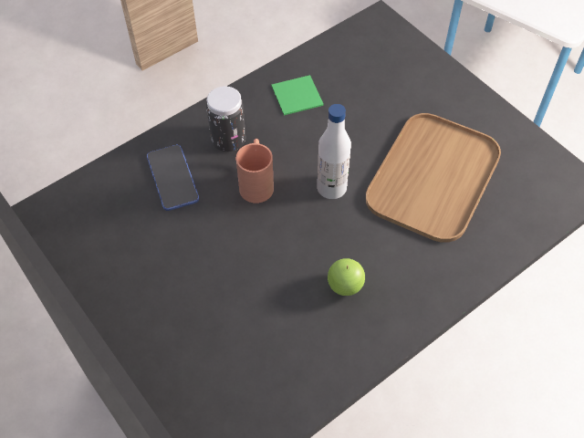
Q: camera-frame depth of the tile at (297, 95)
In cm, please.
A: 167
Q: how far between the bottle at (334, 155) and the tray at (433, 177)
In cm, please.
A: 25
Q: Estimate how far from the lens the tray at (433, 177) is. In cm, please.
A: 155
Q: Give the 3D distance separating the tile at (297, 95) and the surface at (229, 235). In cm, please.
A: 38
